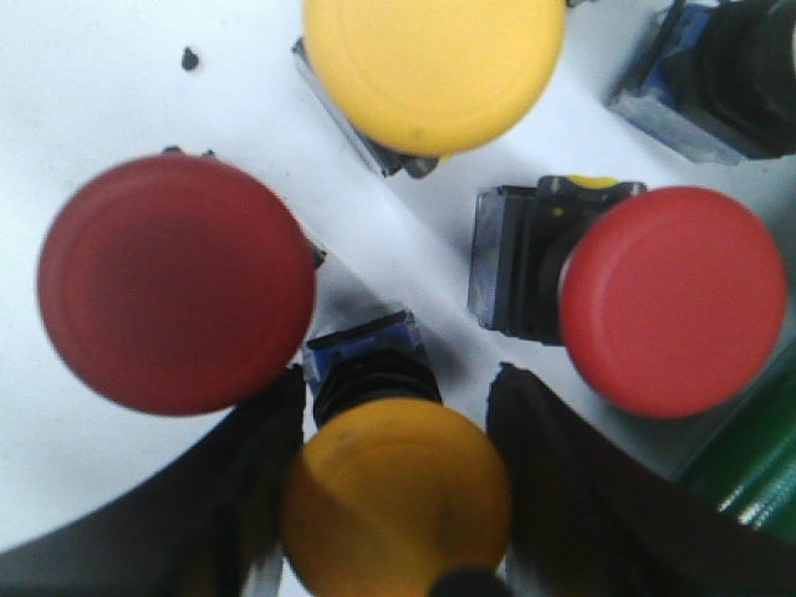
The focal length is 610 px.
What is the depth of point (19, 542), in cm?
16.3
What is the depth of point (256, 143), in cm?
15.8
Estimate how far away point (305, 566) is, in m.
0.094
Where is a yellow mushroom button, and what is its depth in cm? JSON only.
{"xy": [396, 498], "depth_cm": 9.4}
